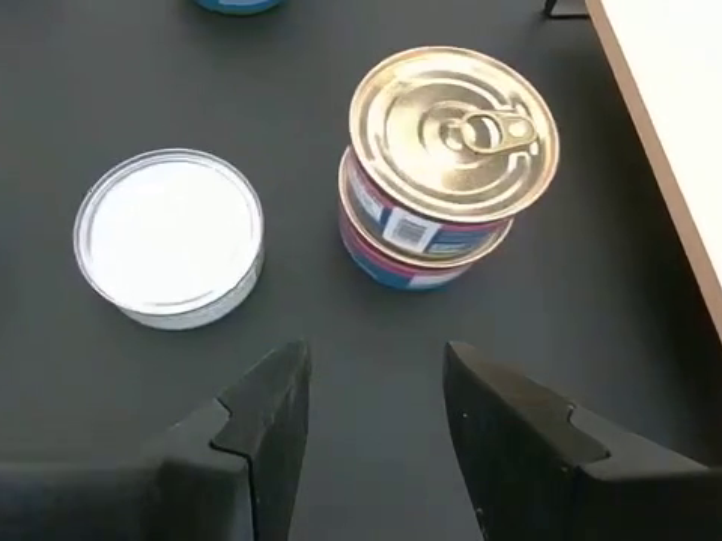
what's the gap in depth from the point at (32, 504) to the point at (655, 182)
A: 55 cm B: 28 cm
B: 28 cm
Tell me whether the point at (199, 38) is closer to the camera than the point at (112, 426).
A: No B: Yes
A: No
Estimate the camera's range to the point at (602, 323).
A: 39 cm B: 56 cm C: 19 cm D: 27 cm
D: 27 cm
